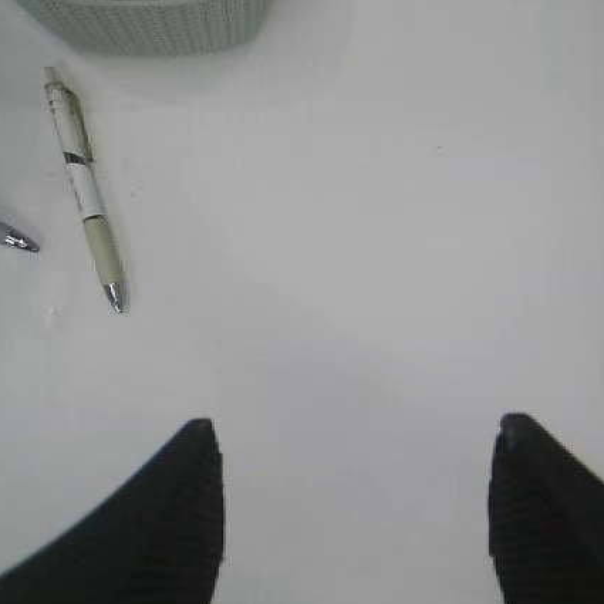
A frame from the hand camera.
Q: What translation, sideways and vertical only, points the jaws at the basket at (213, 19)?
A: left: 0.069 m / up: 0.050 m
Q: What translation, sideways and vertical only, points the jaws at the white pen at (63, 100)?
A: left: 0.161 m / up: 0.005 m
